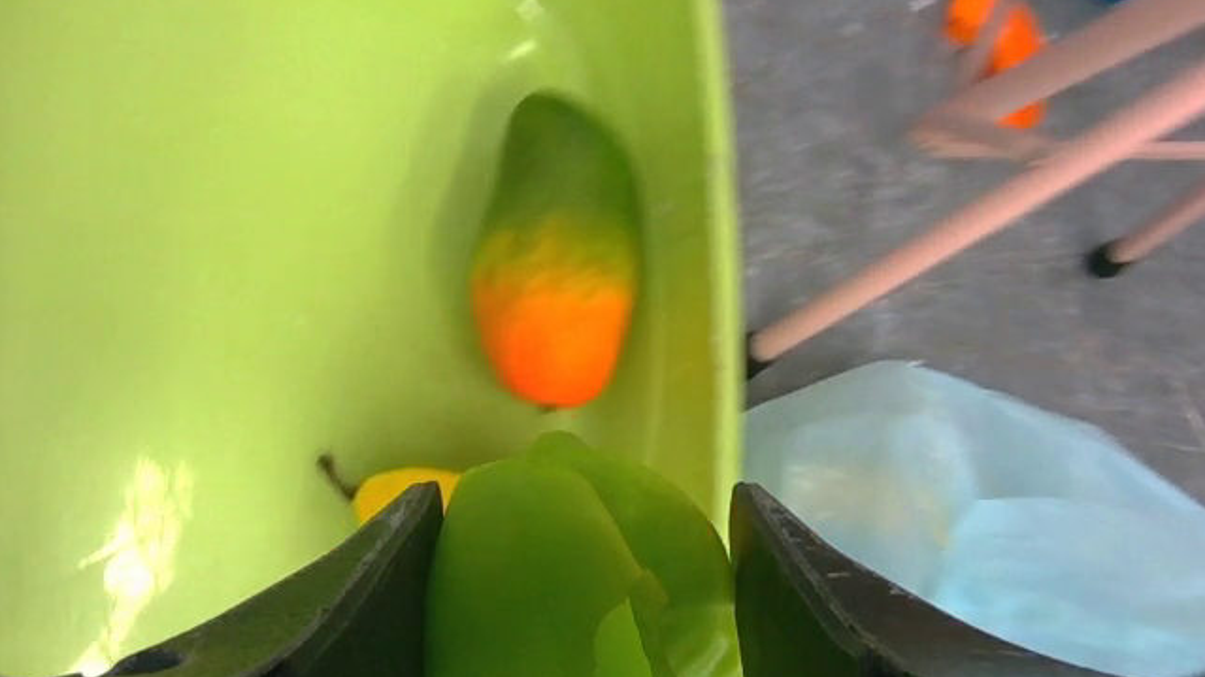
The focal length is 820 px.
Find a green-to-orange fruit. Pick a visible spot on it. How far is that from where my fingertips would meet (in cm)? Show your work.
Where the fingertips would meet: at (588, 504), depth ≈ 14.9 cm
Green-to-orange fruit: at (551, 259), depth ≈ 29.1 cm
Ahead = object depth - fingertip depth = 29.1 - 14.9 = 14.2 cm
Right of the fingertips ≈ -1.5 cm
Down from the fingertips ≈ -7.0 cm
Distance = sqrt(ahead^2 + right^2 + down^2) = sqrt(14.2^2 + (-1.5)^2 + (-7.0)^2) = 15.9 cm
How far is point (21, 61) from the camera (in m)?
0.278
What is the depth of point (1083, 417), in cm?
47.1
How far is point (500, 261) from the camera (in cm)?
29.4
